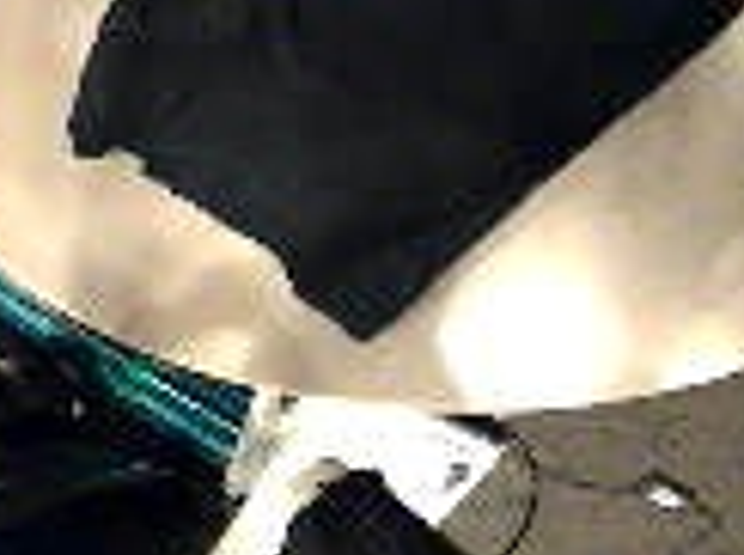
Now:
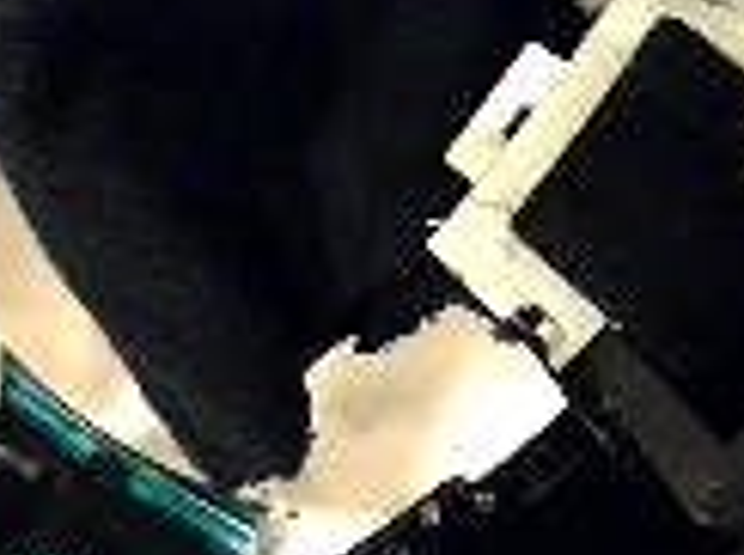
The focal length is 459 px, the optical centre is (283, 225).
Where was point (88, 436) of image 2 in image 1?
[50, 318]
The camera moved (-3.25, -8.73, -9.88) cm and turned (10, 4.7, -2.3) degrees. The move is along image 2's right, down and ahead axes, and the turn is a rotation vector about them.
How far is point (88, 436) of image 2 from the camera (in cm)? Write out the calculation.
Same point in image 1: (50, 318)
Lens distortion: too large to triangulate
Depth by eye ≈ 42.5 cm
